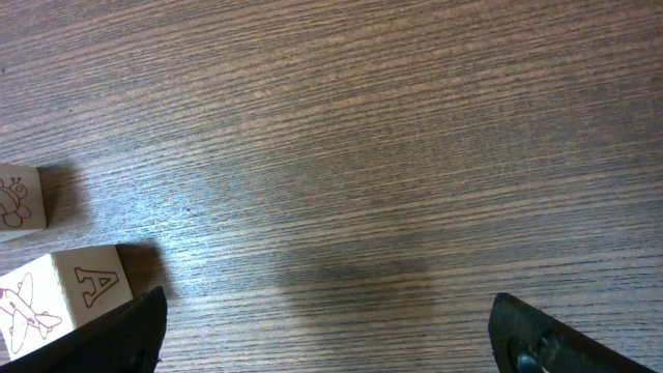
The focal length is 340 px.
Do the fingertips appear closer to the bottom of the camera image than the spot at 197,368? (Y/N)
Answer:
N
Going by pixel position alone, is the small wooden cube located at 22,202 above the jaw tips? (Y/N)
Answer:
Y
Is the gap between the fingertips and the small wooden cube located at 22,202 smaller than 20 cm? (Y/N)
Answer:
Y
